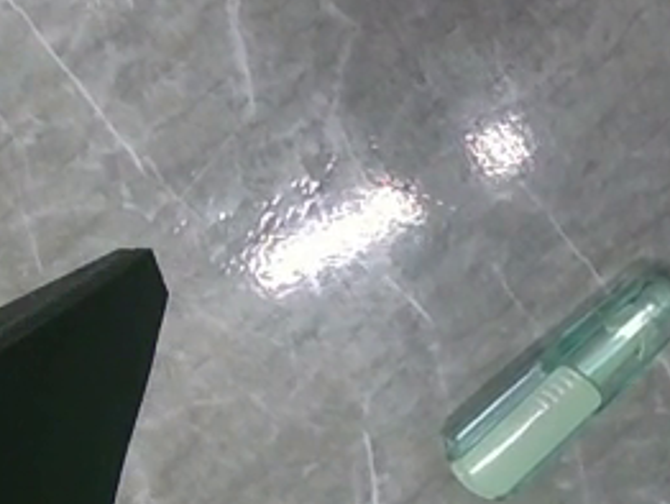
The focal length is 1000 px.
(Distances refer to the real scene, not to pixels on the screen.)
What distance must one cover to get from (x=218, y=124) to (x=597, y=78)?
10.5cm

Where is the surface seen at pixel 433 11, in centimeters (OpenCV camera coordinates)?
(2.6, -6.4, 26.3)

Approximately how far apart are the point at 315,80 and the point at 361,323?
74mm

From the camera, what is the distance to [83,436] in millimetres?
129

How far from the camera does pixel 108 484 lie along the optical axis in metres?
0.140

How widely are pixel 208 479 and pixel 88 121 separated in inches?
4.55

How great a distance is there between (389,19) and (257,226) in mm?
69

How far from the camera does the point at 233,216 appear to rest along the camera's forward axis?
28.7 cm

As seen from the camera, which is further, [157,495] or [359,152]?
[157,495]

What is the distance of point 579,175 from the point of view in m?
0.280

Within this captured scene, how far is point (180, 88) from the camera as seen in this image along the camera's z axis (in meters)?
0.273

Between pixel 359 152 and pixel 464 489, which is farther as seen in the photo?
pixel 464 489

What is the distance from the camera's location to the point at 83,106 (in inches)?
10.85

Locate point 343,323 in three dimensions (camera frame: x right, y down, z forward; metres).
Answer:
(0.003, 0.021, 0.299)

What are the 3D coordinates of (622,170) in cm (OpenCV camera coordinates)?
(8.2, -2.3, 27.9)

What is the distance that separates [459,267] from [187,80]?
0.303 ft

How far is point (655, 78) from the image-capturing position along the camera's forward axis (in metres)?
0.268

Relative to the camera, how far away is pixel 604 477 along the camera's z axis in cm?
31.8

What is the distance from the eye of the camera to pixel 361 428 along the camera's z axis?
31.2cm

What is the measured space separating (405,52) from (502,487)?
5.24 inches

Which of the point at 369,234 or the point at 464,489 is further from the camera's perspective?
the point at 464,489
